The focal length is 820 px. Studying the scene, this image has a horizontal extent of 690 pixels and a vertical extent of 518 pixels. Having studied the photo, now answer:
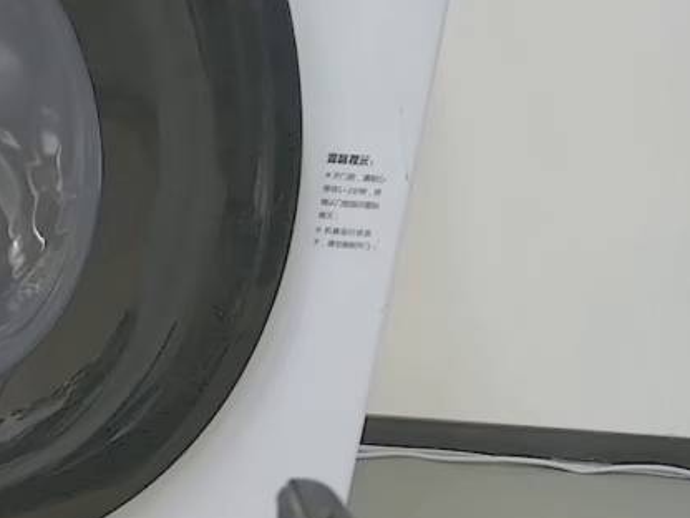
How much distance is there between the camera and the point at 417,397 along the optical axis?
1.097m

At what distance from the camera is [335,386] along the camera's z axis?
47.5 cm

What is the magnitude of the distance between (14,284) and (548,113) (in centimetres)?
66.4

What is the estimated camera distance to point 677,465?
114.4cm

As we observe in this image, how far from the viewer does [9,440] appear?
1.464 ft

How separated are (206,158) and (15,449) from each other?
0.676 ft

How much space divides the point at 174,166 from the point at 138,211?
32 mm

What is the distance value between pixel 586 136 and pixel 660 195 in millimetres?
110

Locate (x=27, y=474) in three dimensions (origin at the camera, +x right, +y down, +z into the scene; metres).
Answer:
(-0.182, 0.126, 0.448)

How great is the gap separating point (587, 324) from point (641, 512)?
222 mm

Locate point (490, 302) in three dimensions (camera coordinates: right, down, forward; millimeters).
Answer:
(162, 56, 1055)

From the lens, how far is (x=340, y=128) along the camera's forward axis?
1.380 feet

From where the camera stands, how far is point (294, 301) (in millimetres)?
453

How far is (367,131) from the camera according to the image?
424mm

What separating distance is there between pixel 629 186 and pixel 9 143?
29.33 inches

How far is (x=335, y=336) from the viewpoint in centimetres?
46.4

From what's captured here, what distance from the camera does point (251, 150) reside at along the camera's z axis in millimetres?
395

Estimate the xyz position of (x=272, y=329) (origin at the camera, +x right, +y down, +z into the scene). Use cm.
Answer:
(-3.9, 3.9, 45.8)
